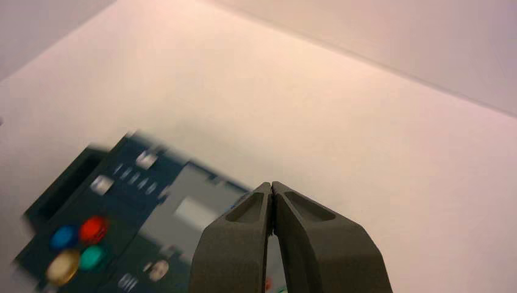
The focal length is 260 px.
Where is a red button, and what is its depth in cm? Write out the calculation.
Pixel: (93, 229)
Opposite edges: (85, 221), (102, 238)
Apparent span = √((102 − 85)² + (238 − 221)²) = 24 px
Physical span ≈ 3.1 cm
Depth = focal length × physical span / apparent span = 260 × 3.1 / 24 = 33.6 cm
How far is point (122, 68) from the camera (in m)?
0.581
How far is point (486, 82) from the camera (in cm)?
46.3
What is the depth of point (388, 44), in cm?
52.1
